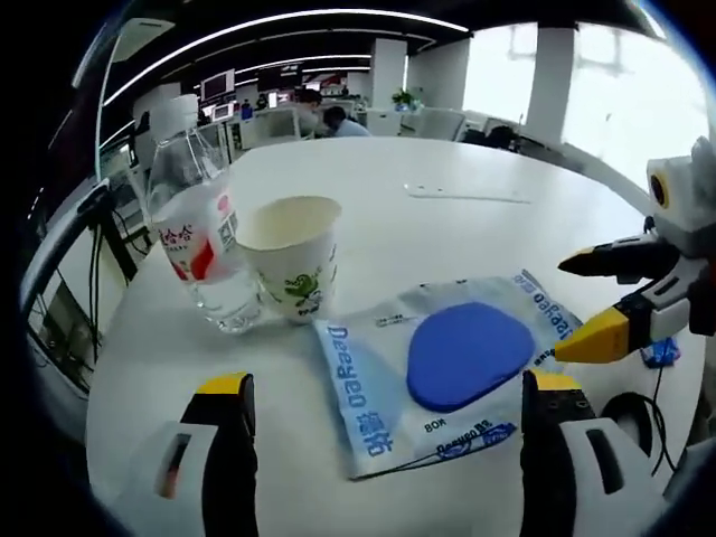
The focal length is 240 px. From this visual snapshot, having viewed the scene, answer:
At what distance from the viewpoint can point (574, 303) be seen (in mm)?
207

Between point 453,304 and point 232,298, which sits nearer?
point 232,298

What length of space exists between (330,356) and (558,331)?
0.19 m

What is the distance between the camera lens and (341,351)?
14.8 centimetres

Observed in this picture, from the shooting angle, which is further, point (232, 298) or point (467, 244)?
point (467, 244)

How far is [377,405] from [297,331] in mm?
86

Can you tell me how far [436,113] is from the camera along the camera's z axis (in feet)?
4.58

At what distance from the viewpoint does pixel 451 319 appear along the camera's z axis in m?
0.18

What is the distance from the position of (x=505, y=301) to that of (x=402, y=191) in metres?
0.26

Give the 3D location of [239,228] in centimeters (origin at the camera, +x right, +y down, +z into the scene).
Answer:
(-9.4, -3.2, 13.7)

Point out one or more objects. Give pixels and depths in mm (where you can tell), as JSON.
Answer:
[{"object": "clear water bottle", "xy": [201, 241]}, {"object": "white table", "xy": [448, 157], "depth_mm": 614}, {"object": "paper cup", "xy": [293, 255], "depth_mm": 129}, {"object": "thin pale strip", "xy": [470, 196], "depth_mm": 393}]

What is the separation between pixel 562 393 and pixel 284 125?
7.822 feet

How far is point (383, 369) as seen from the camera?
5.83 inches

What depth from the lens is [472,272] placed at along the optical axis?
0.779ft

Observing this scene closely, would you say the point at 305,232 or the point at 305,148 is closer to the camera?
the point at 305,232

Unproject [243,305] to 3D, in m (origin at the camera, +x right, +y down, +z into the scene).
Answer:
(-0.099, 0.022, 0.151)

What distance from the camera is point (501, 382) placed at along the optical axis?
0.14m

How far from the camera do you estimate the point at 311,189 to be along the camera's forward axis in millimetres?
382
